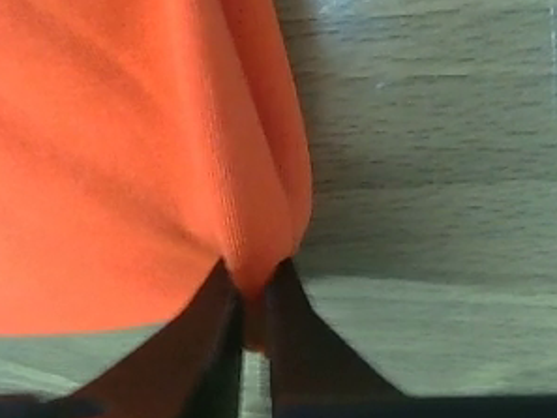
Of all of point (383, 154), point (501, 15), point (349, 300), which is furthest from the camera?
point (349, 300)

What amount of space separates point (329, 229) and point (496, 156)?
0.120 ft

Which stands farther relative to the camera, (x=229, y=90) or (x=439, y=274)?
(x=439, y=274)

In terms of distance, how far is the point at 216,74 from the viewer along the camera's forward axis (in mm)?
118

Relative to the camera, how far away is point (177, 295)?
160mm

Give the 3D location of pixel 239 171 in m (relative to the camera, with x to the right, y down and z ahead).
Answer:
(-0.007, -0.007, 0.126)

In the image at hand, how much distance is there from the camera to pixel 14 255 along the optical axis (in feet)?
0.55

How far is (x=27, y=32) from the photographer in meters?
0.13

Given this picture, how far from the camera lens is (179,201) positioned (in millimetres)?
143

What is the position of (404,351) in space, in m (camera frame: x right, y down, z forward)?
(0.027, 0.030, 0.160)

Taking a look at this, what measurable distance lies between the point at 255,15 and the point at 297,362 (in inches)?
2.23

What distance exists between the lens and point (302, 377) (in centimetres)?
8.5

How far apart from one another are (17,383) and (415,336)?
125mm

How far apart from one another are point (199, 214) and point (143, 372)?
0.188 feet

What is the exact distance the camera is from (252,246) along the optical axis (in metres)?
0.13

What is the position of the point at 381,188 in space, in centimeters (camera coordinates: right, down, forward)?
(1.9, -0.4, 13.5)

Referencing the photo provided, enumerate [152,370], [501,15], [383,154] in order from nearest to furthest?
[152,370], [501,15], [383,154]

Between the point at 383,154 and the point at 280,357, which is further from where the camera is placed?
the point at 383,154

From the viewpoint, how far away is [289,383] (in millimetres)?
83

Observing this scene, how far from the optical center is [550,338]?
0.475 ft

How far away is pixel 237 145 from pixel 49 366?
0.376 feet

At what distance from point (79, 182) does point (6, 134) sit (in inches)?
0.68

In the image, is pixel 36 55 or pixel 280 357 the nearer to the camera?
pixel 280 357
